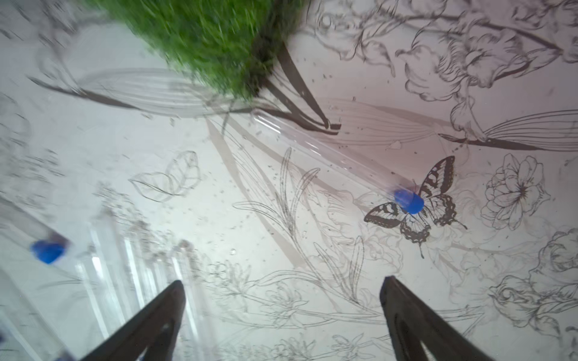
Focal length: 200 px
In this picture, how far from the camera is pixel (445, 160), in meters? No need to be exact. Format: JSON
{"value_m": 0.18}
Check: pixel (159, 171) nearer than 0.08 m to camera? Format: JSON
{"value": false}
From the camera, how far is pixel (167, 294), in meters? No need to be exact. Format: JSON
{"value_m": 0.08}
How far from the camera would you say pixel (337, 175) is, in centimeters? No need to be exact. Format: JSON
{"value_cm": 18}
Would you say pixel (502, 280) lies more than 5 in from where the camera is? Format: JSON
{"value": true}
